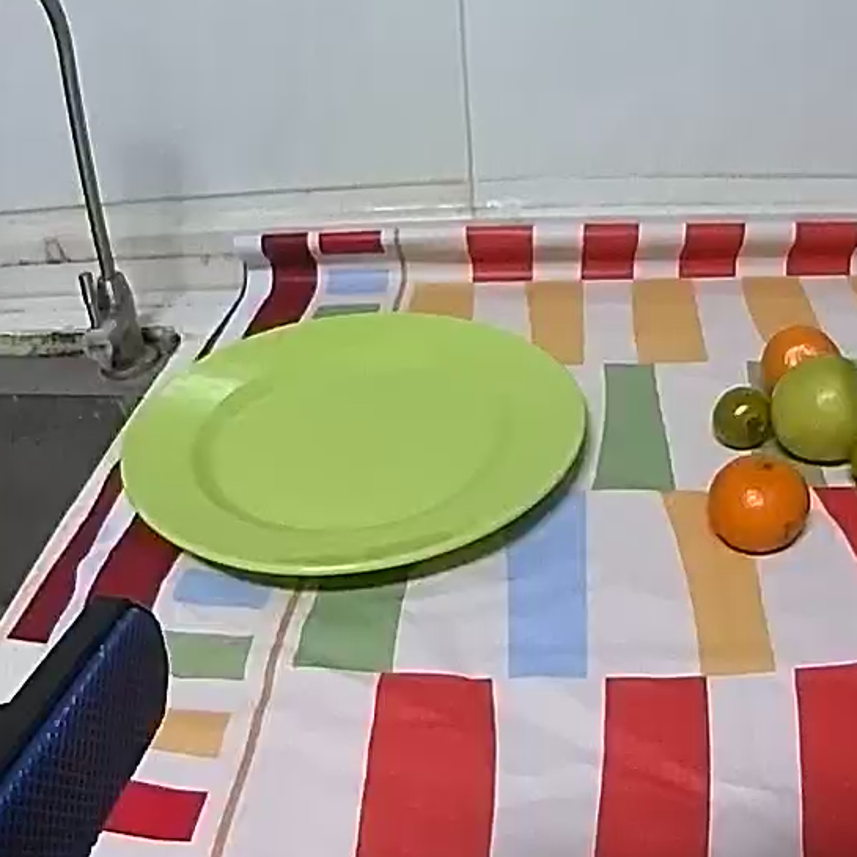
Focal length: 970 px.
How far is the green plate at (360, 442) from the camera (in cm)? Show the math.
Real span ≈ 21.9 cm
Edge pixels: (124, 477), (586, 410)
Span in pixels = √((586 - 124)² + (477 - 410)²) = 467 px
Depth = focal length × real span / span in pixels = 970 × 21.9 / 467 = 45.5 cm
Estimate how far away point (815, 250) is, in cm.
61.7
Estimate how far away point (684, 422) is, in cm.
47.7
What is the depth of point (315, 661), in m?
0.335
